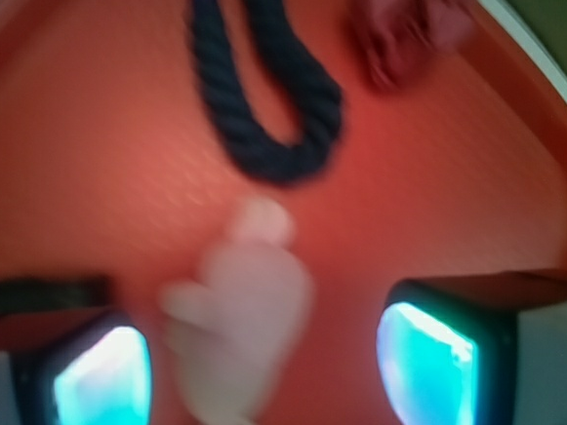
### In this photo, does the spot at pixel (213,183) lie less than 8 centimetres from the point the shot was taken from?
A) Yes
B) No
B

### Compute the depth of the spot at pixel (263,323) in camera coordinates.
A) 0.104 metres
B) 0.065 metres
A

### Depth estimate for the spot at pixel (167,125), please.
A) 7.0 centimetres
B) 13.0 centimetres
B

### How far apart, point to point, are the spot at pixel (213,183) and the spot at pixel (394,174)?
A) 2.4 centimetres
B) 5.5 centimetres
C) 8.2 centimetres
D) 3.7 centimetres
C

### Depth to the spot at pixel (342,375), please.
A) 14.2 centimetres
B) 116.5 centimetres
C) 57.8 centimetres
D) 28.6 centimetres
A

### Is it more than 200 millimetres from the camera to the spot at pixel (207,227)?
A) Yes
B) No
B

